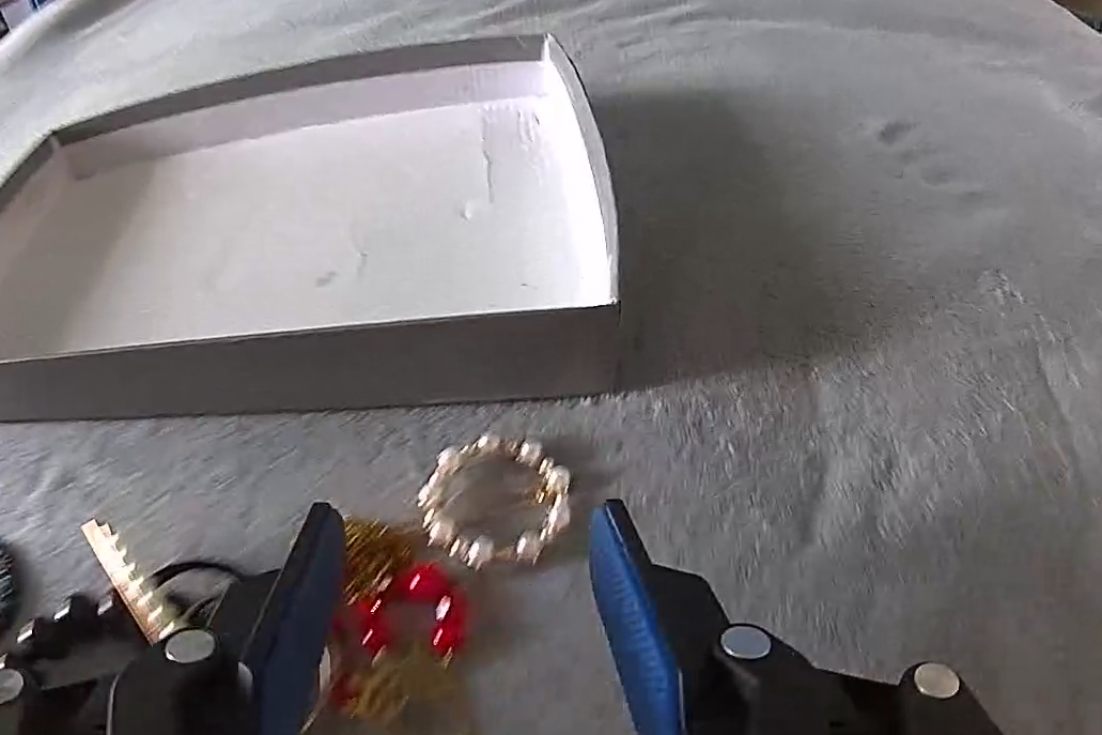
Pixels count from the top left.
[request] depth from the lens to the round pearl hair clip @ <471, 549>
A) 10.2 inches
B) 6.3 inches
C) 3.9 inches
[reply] B
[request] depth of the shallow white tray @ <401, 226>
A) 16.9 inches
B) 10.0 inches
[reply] B
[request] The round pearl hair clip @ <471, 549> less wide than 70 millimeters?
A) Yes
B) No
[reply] A
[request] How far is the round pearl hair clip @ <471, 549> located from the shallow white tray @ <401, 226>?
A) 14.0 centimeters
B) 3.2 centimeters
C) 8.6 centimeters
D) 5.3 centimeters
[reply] A
